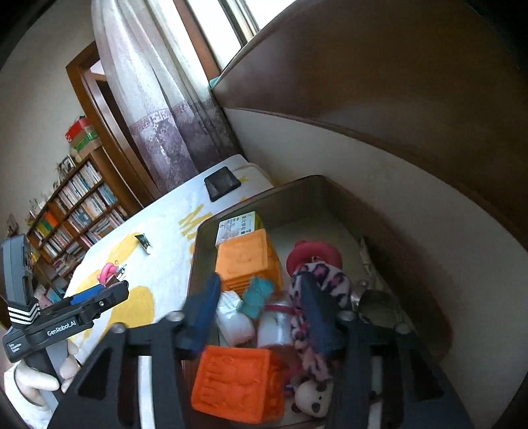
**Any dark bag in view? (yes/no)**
No

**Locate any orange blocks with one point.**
247,261

